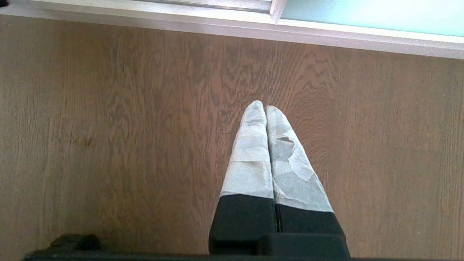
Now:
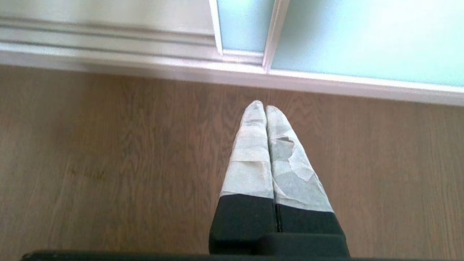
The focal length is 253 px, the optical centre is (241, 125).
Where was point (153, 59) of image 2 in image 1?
[135, 5]
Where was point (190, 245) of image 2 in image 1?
[190, 214]
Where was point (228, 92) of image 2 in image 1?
[228, 45]
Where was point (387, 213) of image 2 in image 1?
[399, 183]
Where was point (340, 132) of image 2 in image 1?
[358, 94]
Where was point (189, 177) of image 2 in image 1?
[185, 144]
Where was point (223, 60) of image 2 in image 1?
[222, 6]
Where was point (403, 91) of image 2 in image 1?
[441, 47]
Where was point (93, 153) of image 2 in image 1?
[77, 118]
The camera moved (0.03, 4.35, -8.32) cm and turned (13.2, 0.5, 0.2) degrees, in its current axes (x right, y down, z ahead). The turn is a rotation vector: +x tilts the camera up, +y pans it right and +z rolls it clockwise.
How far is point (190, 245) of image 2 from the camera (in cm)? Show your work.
In image 1: (190, 214)
Lens distortion: small
Corrected for the turn = (190, 214) rotated by (-13.2, -0.5, -0.2) degrees = (182, 287)
Parallax in y = 287 − 245 = 42 px
Pixels from centre = 287 − 125 = 162 px
Depth = (focal length × move down − pixels from centre × move ahead) / parallax = (253 × 4.35 − 162 × (-8.32)) / 42 = (1100.55 − (-1347.84)) / 42 = 2448.39 / 42 = 58.3 cm
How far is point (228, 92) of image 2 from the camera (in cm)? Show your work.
In image 1: (228, 45)
Lens distortion: small
Corrected for the turn = (228, 45) rotated by (-13.2, -0.5, -0.2) degrees = (226, 106)
Parallax in y = 106 − 92 = 14 px
Pixels from centre = 106 − 125 = -19 px
Depth = (focal length × move down − pixels from centre × move ahead) / parallax = (253 × 4.35 − (-19) × (-8.32)) / 14 = (1100.55 − 158.08) / 14 = 942.47 / 14 = 67.3 cm
